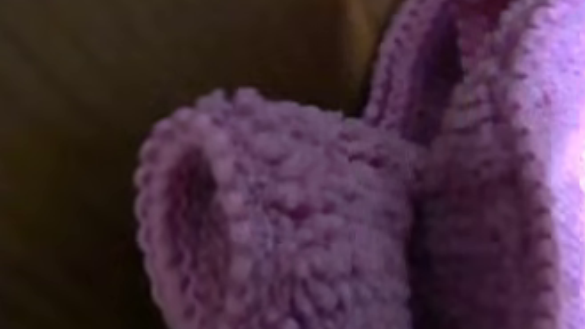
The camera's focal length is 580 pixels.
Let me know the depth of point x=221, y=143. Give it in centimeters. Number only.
7
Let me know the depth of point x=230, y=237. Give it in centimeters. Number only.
6
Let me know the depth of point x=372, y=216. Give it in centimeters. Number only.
8
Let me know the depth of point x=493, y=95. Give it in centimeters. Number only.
8
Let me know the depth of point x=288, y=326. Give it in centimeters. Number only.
6
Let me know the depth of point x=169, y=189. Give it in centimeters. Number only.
7
